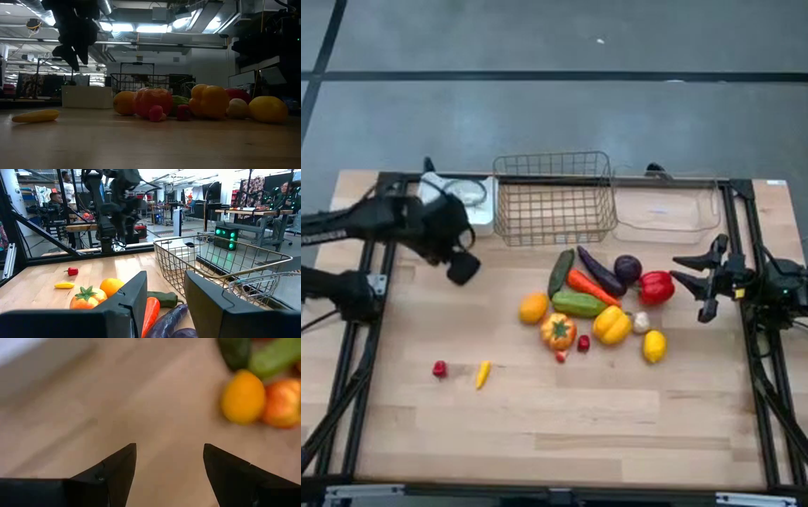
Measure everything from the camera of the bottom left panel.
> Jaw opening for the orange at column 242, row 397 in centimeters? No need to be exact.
About 8 centimetres
